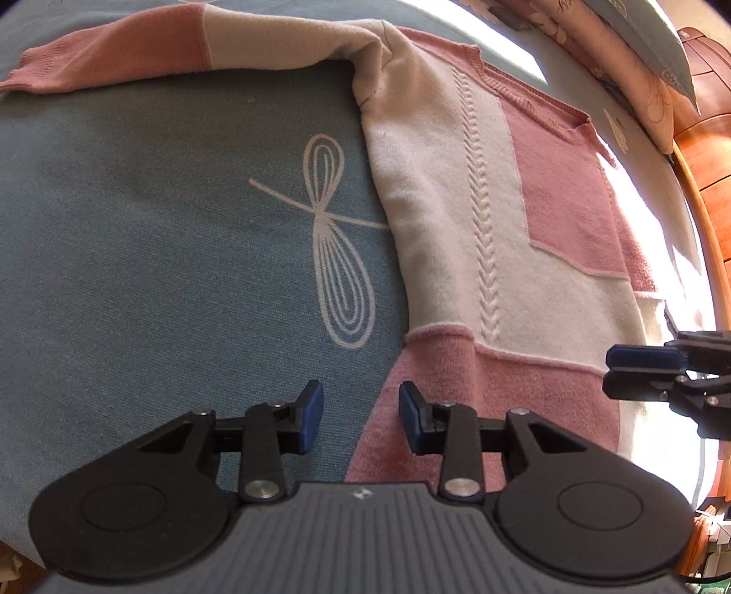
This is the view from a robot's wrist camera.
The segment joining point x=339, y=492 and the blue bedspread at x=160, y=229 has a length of 16 cm.
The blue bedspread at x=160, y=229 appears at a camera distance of 16 cm.
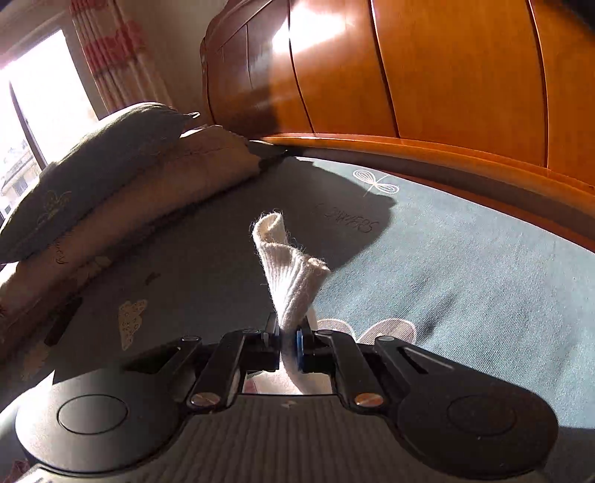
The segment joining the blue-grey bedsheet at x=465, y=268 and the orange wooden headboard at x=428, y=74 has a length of 27 cm.
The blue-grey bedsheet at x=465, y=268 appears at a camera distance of 25 cm.
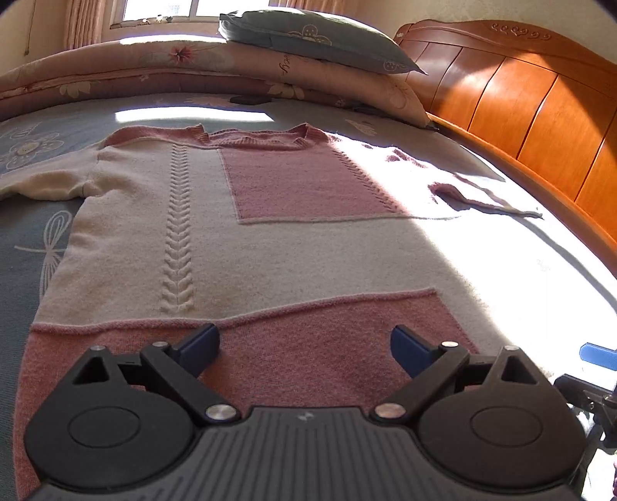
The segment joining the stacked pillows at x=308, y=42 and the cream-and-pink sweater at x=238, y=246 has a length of 82 cm.
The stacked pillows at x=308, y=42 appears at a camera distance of 70 cm.
